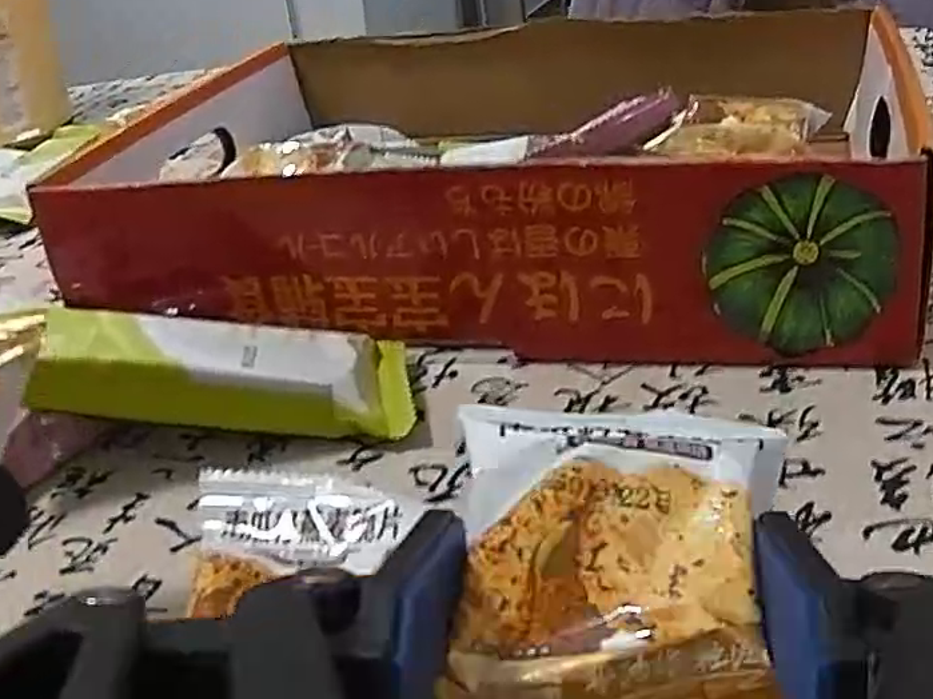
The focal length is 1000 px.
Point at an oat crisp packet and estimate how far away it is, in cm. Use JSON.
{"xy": [607, 616], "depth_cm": 12.7}
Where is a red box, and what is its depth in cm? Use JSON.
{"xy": [607, 255], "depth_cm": 30.1}
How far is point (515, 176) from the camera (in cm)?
29.2
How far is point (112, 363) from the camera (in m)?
0.265
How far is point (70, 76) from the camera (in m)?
3.055
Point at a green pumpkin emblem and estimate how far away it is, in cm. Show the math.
Position in the image: (801, 260)
Opposite edges: (720, 221), (883, 303)
Apparent span = √((883 - 720)² + (303 - 221)²) = 182 px
Real span ≈ 5.6 cm
Distance from the camera = focal length · real span / apparent span = 1000 · 5.6 / 182 = 30.8 cm
